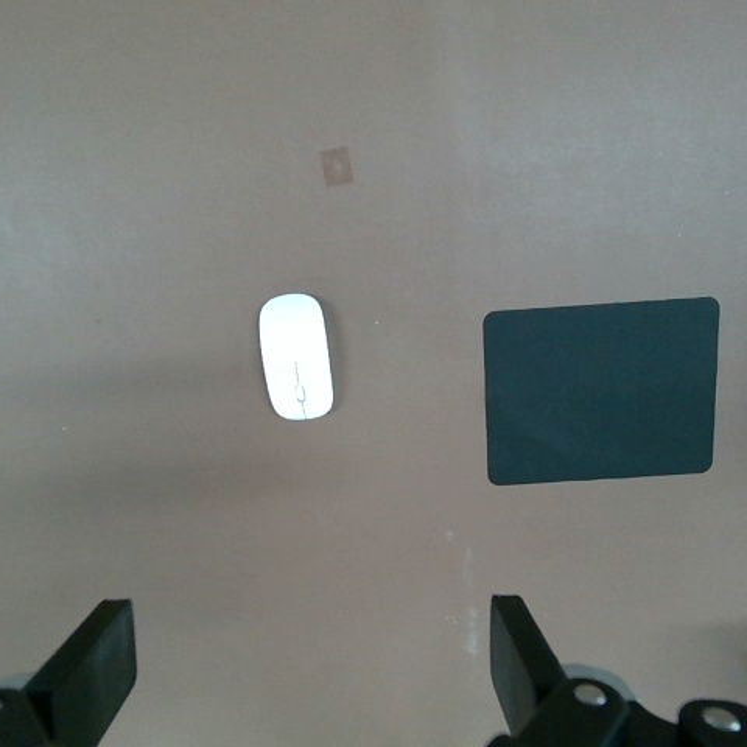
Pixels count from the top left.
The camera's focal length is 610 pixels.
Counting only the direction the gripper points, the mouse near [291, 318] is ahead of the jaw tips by 372 millimetres.
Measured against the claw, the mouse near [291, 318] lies left.
